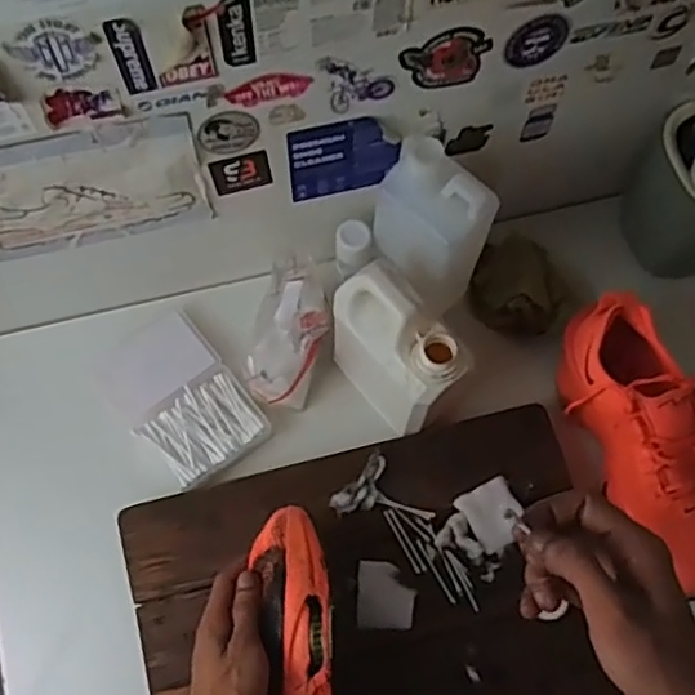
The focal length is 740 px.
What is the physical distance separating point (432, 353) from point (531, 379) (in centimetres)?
27.7

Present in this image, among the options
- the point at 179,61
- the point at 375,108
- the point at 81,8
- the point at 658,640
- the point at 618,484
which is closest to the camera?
the point at 658,640

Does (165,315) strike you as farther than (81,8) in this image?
Yes

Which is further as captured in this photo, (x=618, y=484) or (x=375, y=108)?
(x=618, y=484)

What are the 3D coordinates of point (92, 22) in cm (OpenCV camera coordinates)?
(-15.5, -19.5, 47.2)

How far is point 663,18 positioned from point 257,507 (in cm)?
53.0

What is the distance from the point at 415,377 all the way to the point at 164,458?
26.0 centimetres

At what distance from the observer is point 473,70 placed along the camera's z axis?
23.61 inches

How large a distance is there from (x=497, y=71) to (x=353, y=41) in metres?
0.132

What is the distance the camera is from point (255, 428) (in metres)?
0.723

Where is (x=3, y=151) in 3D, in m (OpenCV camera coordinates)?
(-0.248, -0.139, 0.553)

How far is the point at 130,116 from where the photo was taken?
21.58 inches

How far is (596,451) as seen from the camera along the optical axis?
2.411 ft

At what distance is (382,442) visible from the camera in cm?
71.4

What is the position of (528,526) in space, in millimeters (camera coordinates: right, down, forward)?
(103, 103, 415)

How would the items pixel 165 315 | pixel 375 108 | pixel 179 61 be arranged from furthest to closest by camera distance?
1. pixel 165 315
2. pixel 375 108
3. pixel 179 61

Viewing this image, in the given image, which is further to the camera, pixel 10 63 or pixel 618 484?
pixel 618 484

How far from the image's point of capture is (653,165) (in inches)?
28.88

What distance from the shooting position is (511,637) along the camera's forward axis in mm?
623

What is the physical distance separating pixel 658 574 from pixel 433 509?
0.308 m

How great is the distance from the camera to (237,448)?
71.5cm

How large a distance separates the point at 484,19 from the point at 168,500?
48.1 centimetres

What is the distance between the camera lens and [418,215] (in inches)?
25.38
